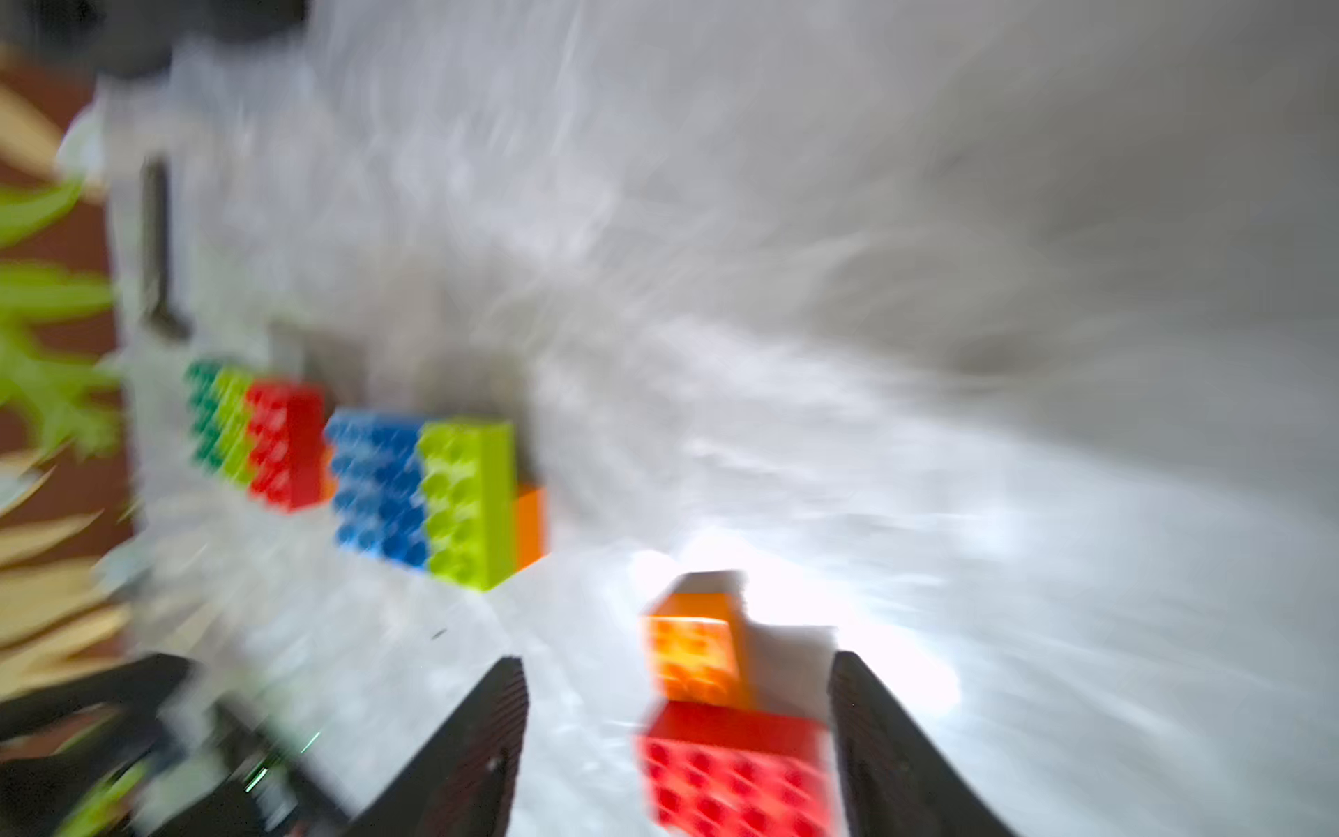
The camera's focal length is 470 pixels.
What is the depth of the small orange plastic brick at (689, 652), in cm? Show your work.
Physical size: about 3.7 cm
Endpoints: (650, 657), (743, 646)
Size in pixels = sqrt((743 - 650)^2 + (657 - 646)^2) = 94 px
Depth = focal length * physical size / size in pixels = 470 * 3.7 / 94 = 18.5 cm
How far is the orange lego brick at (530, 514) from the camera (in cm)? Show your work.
Physical size: about 3.5 cm
Endpoints: (530, 485), (532, 563)
Size in pixels = sqrt((532 - 530)^2 + (563 - 485)^2) = 78 px
Depth = focal length * physical size / size in pixels = 470 * 3.5 / 78 = 21.1 cm
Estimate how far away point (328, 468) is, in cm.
26.8
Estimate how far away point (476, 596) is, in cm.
25.5
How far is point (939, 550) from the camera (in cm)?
15.3
